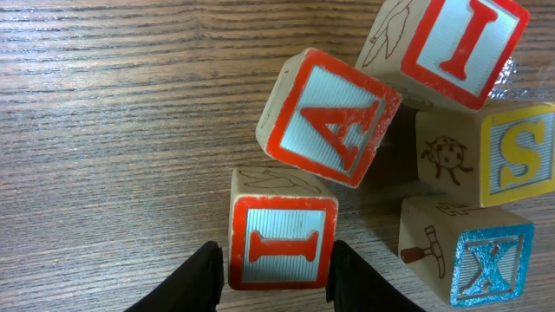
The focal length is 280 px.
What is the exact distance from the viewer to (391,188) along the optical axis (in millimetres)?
115

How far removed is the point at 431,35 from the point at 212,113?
0.070 m

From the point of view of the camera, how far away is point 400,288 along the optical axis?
0.419 ft

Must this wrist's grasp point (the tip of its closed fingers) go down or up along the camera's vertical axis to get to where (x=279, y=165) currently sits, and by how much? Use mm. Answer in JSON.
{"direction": "up", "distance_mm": 30}

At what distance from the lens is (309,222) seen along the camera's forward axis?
0.080m

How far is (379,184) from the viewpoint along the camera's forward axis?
11.4 centimetres

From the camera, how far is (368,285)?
0.207 ft

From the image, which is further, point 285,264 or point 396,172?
point 396,172

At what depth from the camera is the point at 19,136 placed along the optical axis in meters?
0.090

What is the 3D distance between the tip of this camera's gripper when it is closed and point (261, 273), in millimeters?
15

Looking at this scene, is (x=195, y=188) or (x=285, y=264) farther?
(x=195, y=188)

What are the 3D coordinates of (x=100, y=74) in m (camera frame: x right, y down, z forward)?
(-0.057, -0.027, 0.090)

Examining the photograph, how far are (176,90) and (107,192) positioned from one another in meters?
0.044

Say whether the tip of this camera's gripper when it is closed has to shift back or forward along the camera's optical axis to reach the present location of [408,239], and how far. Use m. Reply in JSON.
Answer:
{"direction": "forward", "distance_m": 0.019}

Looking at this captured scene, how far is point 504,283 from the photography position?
96 millimetres

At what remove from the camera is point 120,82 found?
9.1 cm

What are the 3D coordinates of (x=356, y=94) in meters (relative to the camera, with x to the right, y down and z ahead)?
(0.020, -0.016, 0.073)

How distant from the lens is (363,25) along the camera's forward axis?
99mm

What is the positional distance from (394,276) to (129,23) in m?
0.143

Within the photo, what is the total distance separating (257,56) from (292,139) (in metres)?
0.039

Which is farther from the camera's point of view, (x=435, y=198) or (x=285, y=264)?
(x=435, y=198)

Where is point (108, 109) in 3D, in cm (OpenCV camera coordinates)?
(-5.6, -1.6, 9.2)

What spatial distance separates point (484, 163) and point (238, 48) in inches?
3.36

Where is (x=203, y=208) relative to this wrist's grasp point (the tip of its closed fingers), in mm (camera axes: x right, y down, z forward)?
(-27, -14, 9)

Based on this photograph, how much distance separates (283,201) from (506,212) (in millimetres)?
81
